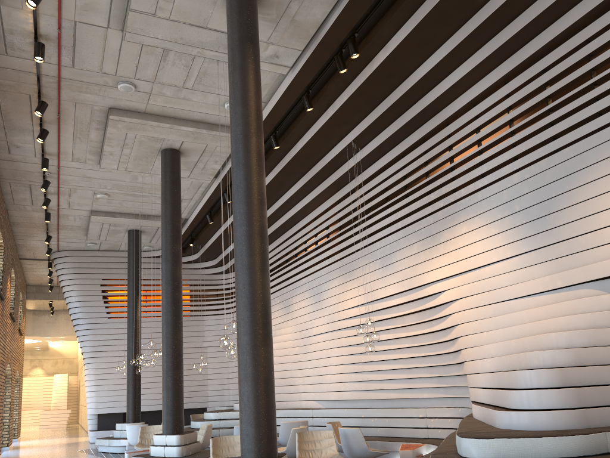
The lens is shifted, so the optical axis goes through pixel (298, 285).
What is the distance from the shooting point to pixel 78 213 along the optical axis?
13.7m

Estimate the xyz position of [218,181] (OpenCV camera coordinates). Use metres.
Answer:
(-1.78, -2.32, 11.70)

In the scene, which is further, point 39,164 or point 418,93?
point 39,164

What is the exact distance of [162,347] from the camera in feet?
30.8

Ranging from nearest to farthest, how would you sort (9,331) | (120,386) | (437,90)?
1. (437,90)
2. (9,331)
3. (120,386)

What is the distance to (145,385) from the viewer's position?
1711cm

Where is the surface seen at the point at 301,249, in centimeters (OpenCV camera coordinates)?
(5, -89, 1290)

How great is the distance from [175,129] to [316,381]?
605 cm

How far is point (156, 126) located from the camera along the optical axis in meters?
9.20

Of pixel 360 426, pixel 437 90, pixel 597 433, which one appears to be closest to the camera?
pixel 597 433

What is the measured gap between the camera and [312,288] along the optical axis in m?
12.1

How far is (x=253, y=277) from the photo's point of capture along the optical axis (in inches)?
215

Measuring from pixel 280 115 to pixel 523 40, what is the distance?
3969 mm

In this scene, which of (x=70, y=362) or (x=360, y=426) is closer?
(x=360, y=426)

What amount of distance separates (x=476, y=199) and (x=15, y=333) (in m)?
15.2

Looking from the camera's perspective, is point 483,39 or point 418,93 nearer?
point 483,39

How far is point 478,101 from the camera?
7449 mm

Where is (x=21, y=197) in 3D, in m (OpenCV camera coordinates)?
(-6.56, -2.09, 12.40)

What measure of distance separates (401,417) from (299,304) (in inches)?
157

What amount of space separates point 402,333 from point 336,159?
3494 millimetres

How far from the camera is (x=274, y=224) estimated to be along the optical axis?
13550mm

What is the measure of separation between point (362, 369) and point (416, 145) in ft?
14.3

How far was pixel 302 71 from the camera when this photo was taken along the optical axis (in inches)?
305
